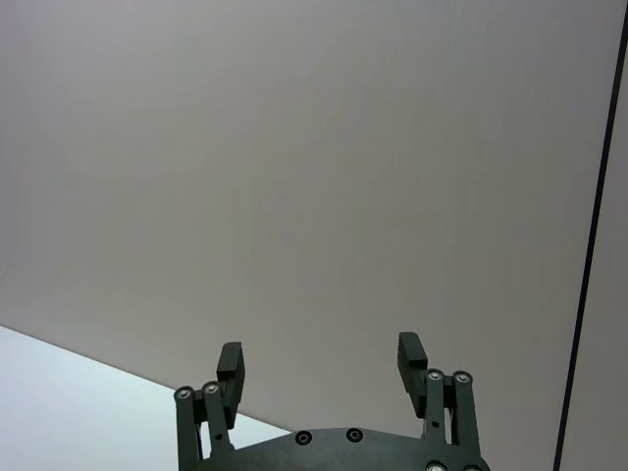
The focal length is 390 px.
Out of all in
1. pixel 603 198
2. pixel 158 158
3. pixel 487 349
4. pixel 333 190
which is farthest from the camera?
pixel 158 158

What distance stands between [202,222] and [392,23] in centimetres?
29.3

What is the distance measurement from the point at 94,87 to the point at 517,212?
54.4 cm

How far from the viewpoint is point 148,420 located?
1.403 feet

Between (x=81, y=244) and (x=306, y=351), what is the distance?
38.4 centimetres

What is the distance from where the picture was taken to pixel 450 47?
1.069ft

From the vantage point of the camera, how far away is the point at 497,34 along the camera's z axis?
0.309m

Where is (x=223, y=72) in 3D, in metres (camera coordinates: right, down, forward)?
(-0.100, -0.184, 0.431)

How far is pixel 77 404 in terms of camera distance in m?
0.441

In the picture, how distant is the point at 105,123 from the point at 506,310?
21.01 inches

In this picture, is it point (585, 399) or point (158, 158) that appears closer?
point (585, 399)

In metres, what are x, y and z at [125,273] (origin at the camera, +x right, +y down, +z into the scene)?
(-0.259, 0.052, 0.531)

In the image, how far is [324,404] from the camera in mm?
410

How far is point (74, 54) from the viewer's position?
0.537 m

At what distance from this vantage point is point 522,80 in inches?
11.97

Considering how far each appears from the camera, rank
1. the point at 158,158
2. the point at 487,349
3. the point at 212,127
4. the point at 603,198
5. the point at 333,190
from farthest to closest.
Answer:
the point at 158,158 > the point at 212,127 > the point at 333,190 > the point at 487,349 > the point at 603,198

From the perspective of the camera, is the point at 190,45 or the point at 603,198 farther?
the point at 190,45

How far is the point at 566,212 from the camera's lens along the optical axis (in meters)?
0.298

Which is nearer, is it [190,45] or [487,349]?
[487,349]

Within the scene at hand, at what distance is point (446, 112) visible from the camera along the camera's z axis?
1.088ft

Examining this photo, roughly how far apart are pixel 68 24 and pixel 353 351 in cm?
58.3

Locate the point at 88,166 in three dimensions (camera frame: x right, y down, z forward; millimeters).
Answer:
(-318, -99, 545)

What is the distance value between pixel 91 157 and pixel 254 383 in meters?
0.384
